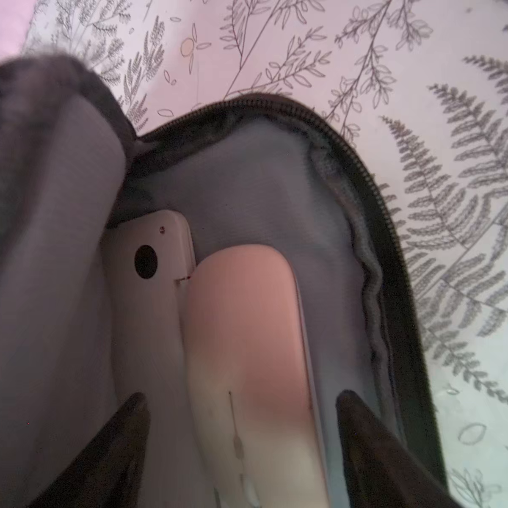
Question: How far to the side of the end effector does the white flat slab at (147, 285) lie? (in centimeters)
Answer: left: 5cm

Question: Say how far the tool tip is from the white mouse at (244, 330). (in centimeters)
Answer: 3cm

Question: Suppose you drive the end effector forward by 4cm. Would you still come up short of the white flat slab at (147, 285)? Answer yes or no.
Answer: yes

